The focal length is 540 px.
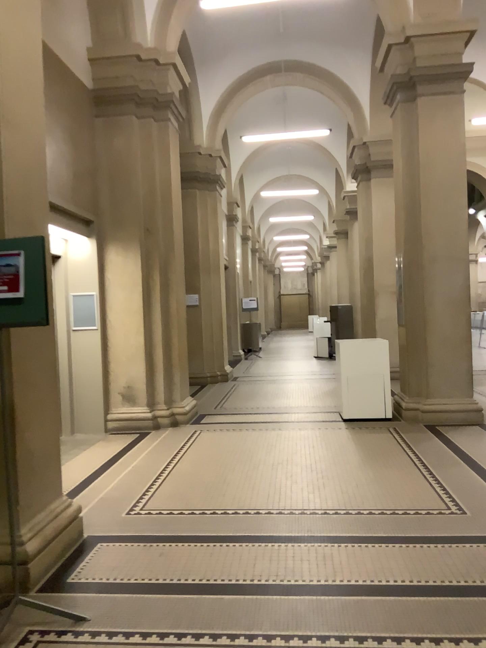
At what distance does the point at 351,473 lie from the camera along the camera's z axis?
14.7 ft

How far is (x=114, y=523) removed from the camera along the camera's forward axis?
12.1 ft

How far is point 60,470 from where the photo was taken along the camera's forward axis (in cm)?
360

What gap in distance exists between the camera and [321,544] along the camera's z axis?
10.7 feet

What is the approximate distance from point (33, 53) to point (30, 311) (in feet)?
5.37

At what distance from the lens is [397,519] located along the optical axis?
11.7ft

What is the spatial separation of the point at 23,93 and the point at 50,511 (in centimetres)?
243

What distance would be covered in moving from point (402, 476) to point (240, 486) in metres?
1.32

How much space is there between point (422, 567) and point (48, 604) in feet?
6.42

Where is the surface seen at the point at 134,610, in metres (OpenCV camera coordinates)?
(-0.53, 1.40, 2.62)

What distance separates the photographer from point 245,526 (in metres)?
3.57

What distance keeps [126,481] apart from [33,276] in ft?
8.73

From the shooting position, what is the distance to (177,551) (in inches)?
127

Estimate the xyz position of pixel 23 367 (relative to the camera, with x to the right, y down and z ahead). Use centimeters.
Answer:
(-123, 25, 298)

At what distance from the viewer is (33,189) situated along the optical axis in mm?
3098

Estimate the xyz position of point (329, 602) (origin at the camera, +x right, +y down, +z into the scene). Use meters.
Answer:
(0.41, 1.36, 2.61)

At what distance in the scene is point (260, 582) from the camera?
284 cm
